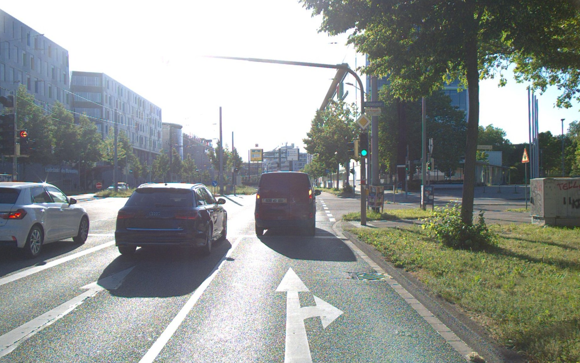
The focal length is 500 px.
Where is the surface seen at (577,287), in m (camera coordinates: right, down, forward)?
(3.44, 1.21, 6.01)

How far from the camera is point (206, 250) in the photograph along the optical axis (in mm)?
9904

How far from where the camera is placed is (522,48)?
8.83 m

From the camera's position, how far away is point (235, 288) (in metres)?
7.32

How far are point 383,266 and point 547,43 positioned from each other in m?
4.88

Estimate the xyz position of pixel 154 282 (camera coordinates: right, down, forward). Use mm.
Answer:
(-2074, 1470, 7751)

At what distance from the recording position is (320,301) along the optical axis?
6.46 meters

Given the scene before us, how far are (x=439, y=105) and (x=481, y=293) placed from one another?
62.4 m

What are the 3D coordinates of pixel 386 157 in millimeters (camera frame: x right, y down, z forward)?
(13100, -3085, 68220)

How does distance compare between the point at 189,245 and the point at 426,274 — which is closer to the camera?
the point at 426,274

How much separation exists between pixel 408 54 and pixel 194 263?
6276 mm

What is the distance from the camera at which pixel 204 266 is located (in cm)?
920

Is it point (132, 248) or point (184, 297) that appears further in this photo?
point (132, 248)

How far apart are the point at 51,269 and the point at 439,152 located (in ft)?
205

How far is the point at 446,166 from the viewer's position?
6642cm

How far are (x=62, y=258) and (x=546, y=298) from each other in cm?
851

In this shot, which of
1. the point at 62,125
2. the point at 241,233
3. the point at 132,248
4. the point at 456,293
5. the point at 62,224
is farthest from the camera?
the point at 62,125

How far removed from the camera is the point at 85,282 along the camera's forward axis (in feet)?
25.4

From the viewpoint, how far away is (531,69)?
1226cm

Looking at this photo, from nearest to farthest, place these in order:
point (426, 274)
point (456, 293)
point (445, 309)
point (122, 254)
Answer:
point (445, 309), point (456, 293), point (426, 274), point (122, 254)

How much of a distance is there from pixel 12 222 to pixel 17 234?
9.5 inches

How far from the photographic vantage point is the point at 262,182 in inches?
546

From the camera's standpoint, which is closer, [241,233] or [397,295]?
[397,295]
